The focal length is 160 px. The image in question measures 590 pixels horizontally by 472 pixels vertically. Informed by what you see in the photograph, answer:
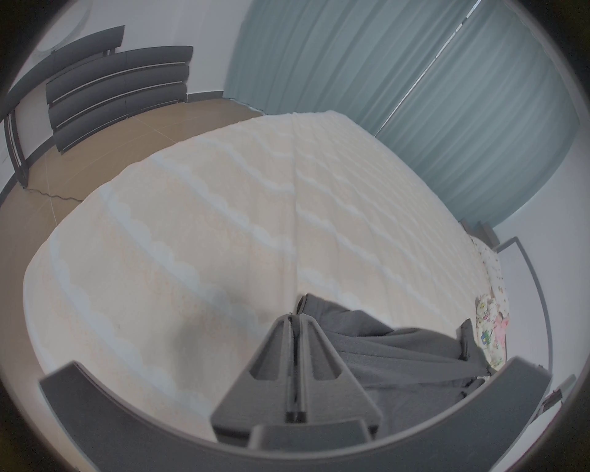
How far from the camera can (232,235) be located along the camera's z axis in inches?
5.92

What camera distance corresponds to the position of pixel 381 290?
0.193m

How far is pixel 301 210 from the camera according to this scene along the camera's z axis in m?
0.211

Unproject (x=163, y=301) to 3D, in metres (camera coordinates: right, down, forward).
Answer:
(-0.099, 0.049, 0.094)

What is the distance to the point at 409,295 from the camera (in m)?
0.212

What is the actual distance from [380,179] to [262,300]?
1.547 feet

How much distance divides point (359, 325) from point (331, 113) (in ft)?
3.375

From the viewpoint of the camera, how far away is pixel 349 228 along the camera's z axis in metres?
0.234

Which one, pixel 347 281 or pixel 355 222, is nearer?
pixel 347 281

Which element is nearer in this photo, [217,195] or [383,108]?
[217,195]

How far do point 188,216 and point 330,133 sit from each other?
1.728 ft

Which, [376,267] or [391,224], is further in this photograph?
[391,224]

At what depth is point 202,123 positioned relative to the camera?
1023 mm

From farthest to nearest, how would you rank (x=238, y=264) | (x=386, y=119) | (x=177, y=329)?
(x=386, y=119) > (x=238, y=264) > (x=177, y=329)

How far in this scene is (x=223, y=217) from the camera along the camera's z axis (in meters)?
0.156

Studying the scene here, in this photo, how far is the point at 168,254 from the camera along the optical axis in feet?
0.368

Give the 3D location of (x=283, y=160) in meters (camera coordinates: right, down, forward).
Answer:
(-0.019, -0.127, 0.254)

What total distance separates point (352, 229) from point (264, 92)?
1908 millimetres

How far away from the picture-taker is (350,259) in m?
0.200

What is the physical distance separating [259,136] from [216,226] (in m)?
0.209

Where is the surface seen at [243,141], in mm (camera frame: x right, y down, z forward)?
(-84, -156, 234)

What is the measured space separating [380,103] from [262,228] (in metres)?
1.535

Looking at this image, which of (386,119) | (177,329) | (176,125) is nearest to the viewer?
(177,329)
